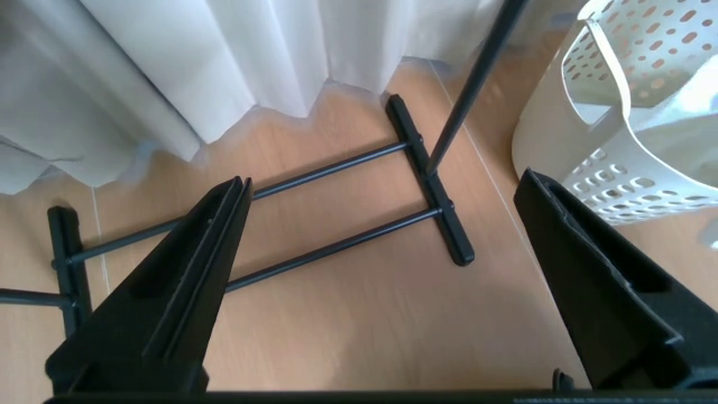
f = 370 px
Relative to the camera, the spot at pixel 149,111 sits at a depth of 24.1 in.
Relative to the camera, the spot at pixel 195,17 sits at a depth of 21.9 in.
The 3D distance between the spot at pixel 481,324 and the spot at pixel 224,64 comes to 26.8 in.
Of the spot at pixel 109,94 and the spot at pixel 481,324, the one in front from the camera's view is the spot at pixel 109,94.
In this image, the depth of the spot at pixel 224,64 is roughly 26.2 in.
